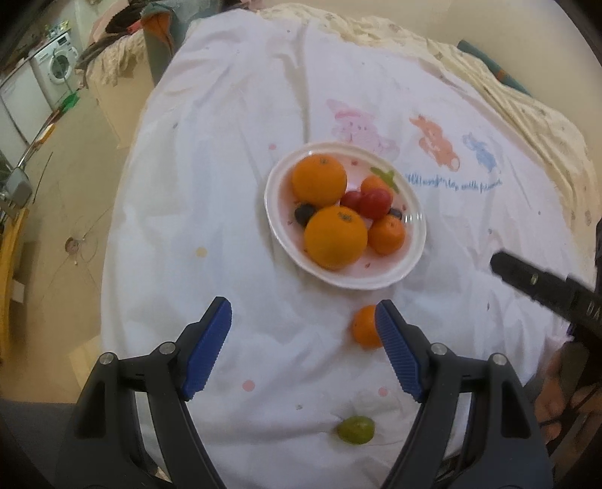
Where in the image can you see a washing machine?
(56, 71)

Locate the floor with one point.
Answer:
(67, 210)

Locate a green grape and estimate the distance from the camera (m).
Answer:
[356, 430], 0.142 m

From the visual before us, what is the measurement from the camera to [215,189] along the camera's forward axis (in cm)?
23.5

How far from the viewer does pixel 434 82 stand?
523 millimetres

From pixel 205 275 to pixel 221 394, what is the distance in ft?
0.348

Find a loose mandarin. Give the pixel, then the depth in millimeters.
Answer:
[363,331], 193 millimeters

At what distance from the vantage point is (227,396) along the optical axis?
0.503ft

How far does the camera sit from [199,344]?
74 mm

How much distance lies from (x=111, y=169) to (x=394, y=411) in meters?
1.265

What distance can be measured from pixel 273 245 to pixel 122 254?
16.4cm

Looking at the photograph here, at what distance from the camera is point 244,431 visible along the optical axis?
13.9 cm

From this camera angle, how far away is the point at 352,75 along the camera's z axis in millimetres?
419

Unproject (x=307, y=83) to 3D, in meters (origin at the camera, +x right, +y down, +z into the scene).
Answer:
(0.009, -0.295, 0.361)

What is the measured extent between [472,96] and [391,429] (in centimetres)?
96.4

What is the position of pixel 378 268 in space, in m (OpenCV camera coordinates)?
(0.083, 0.029, 0.245)

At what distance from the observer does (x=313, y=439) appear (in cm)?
14.7

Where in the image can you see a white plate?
[414, 259]

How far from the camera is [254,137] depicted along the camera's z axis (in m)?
0.284

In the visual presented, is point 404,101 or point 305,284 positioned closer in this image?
point 305,284

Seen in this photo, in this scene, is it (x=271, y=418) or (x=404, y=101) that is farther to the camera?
(x=404, y=101)

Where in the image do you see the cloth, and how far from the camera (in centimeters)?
(233,150), 26.7 centimeters

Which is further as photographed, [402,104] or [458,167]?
[402,104]
